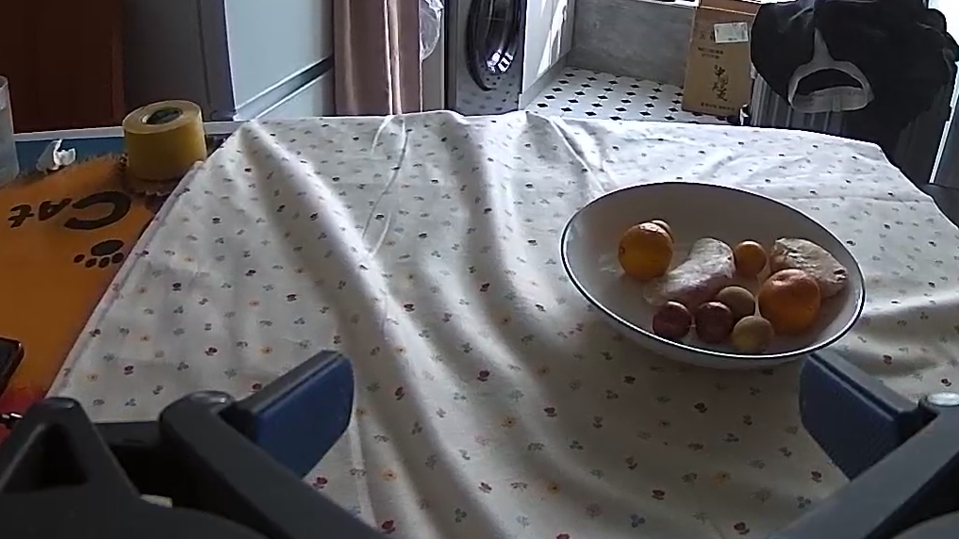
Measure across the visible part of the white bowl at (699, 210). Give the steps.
Physical size ≈ 20.5 cm
Opposite edges: (561, 251), (862, 301)
Size in pixels = √((862 − 561)² + (301 − 251)²) = 305 px
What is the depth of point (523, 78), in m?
2.58
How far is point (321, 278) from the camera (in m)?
0.46
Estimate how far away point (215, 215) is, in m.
0.51
